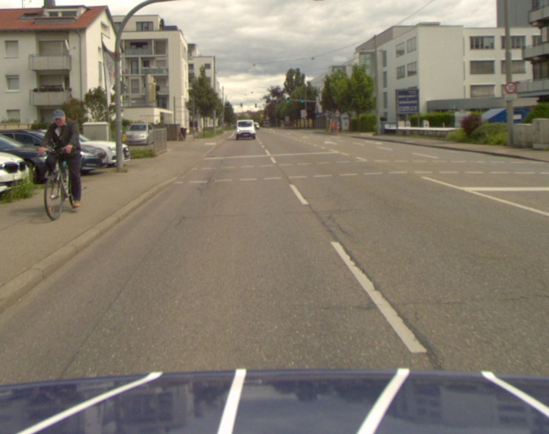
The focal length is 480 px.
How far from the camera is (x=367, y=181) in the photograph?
1338 cm

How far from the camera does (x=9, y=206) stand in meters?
8.79

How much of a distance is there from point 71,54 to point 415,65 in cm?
5557

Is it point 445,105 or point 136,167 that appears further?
point 445,105

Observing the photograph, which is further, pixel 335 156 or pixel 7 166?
pixel 335 156

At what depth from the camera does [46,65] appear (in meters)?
33.9

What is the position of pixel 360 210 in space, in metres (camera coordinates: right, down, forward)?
(1.58, -0.17, 9.37)

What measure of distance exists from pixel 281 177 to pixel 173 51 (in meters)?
59.4

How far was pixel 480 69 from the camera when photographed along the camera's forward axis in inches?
3059

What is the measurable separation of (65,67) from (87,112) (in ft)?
23.7

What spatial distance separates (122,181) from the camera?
1356 centimetres

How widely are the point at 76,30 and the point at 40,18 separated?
3.39 meters

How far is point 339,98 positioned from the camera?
69.0 metres

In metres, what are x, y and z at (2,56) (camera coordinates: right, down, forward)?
(-21.19, -12.29, 34.32)

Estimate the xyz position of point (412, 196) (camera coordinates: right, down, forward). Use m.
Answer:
(2.91, -0.51, 10.70)

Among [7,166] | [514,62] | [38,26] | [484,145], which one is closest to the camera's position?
[7,166]

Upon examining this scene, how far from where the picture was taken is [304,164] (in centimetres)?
1906

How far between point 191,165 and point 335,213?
11365mm

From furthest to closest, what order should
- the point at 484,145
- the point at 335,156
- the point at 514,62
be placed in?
the point at 514,62 → the point at 484,145 → the point at 335,156

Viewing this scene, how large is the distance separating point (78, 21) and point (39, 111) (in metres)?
7.88

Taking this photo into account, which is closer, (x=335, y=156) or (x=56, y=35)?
(x=335, y=156)

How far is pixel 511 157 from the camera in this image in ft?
69.3

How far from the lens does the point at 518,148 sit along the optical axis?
2386 centimetres
